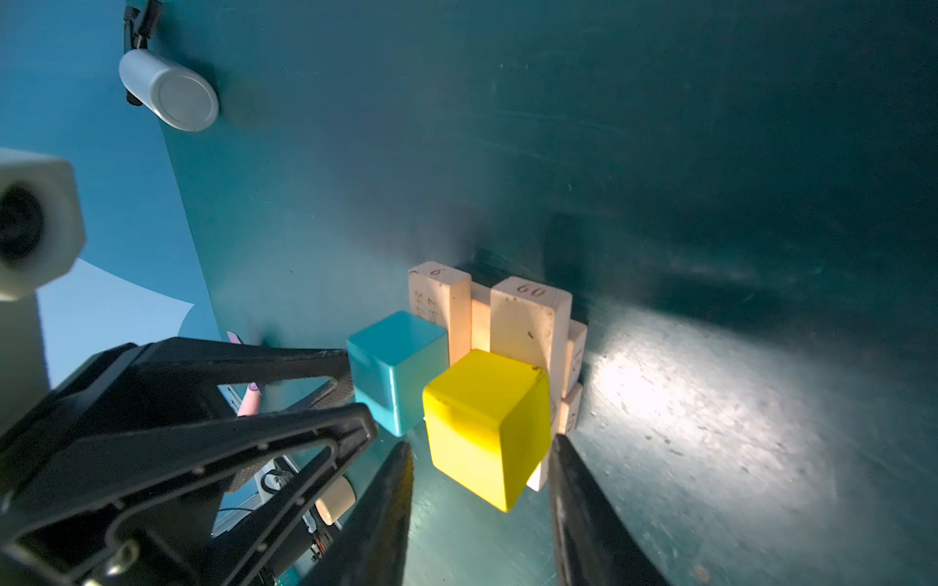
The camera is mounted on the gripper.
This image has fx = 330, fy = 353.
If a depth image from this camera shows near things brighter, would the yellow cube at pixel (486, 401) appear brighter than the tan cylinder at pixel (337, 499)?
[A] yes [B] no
A
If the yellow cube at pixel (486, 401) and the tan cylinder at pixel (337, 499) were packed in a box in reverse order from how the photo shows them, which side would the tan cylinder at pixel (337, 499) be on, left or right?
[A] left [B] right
B
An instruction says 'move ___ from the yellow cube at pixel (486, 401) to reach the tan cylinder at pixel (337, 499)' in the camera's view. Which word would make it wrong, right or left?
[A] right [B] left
A
